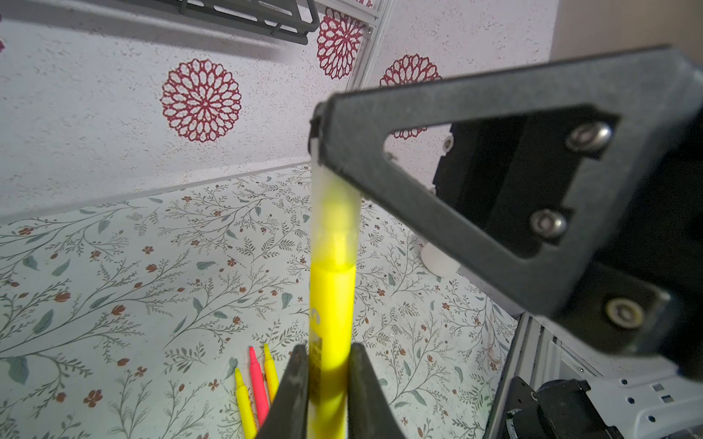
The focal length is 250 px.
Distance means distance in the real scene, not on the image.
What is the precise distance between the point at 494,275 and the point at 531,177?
1.13 inches

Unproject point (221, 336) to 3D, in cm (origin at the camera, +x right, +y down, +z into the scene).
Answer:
(-16.8, 17.2, 37.8)

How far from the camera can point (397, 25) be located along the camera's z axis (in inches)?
26.68

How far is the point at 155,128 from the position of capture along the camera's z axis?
0.506 metres

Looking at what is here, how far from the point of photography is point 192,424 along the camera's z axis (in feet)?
0.986

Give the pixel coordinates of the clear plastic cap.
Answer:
(334, 224)

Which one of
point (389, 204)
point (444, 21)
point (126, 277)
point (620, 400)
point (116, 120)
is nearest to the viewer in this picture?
point (389, 204)

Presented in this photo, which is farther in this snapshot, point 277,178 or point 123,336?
point 277,178

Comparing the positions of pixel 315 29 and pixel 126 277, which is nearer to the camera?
pixel 126 277

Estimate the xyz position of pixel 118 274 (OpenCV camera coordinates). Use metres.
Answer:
(-0.339, 0.086, 0.395)

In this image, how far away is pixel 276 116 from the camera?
0.688 meters

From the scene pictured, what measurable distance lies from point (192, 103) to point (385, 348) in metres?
0.604

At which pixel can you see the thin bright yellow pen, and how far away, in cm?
(332,304), 7.7 cm

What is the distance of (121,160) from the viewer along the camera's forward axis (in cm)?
49.7

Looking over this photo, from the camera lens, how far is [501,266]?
68 millimetres

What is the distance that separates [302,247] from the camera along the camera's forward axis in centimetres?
55.7

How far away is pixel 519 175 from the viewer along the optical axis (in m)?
0.074

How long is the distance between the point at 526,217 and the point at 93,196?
68.0cm

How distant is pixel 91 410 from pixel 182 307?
0.138 metres
